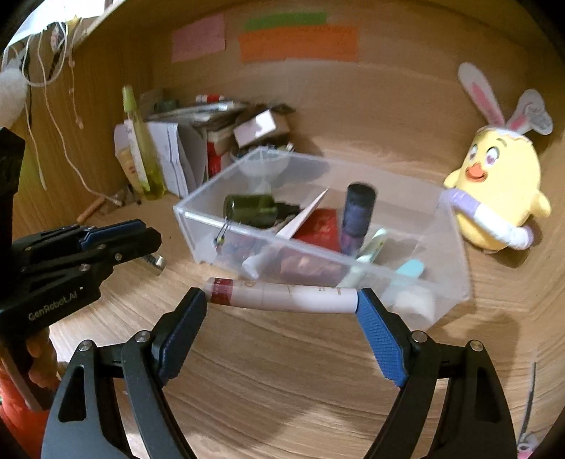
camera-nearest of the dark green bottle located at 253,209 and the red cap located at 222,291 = The red cap
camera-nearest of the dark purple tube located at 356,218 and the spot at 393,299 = The spot at 393,299
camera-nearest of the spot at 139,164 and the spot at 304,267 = The spot at 304,267
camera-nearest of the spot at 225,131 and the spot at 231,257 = The spot at 231,257
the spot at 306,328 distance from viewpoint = 18.0 centimeters
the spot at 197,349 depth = 16.2 centimeters
